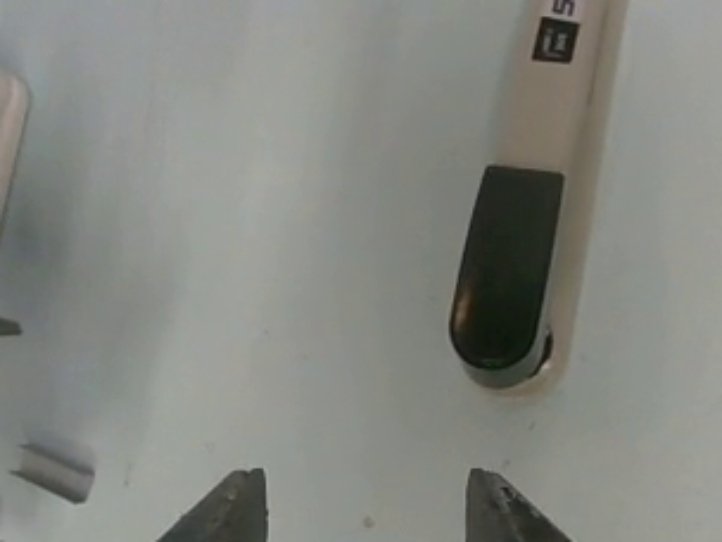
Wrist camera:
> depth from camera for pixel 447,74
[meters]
0.359 m
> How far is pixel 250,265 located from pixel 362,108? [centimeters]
7.5 cm
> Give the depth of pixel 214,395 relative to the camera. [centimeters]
36.9 cm
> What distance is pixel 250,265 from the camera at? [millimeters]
373 mm
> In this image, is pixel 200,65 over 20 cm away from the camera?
yes
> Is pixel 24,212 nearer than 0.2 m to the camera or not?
no
